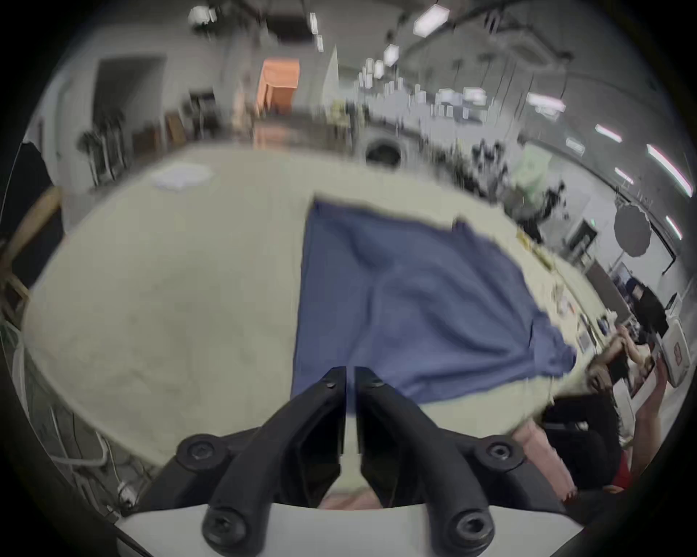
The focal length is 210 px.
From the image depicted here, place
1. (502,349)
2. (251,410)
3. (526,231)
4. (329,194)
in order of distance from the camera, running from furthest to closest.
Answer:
1. (526,231)
2. (329,194)
3. (502,349)
4. (251,410)

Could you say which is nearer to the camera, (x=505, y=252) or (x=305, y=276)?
(x=305, y=276)

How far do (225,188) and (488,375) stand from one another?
74.3cm

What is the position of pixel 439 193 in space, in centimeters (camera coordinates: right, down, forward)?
(45.4, -42.8, 91.2)

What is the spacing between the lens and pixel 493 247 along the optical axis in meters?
0.58

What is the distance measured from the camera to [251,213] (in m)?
0.41

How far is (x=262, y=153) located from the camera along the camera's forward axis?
2.541 feet

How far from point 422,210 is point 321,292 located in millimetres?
528

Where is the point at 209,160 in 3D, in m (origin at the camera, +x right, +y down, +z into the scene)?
(-0.561, -0.477, 0.612)

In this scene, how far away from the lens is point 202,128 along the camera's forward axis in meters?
3.34

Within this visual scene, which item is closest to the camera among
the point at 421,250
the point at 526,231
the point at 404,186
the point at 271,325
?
the point at 271,325

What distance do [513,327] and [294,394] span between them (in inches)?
18.48

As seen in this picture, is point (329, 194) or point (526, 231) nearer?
point (329, 194)

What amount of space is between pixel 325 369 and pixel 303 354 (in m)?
0.03

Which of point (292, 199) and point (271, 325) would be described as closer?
point (271, 325)

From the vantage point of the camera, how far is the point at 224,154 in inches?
27.37

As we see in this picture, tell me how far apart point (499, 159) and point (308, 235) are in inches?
216.36

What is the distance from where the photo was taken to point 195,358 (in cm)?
18.7

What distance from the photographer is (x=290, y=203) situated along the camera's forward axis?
0.47 meters

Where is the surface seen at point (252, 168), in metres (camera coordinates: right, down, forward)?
(-0.337, -0.386, 0.604)

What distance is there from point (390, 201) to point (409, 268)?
346 millimetres

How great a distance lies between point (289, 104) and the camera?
4630 mm

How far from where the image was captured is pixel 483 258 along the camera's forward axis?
20.32 inches
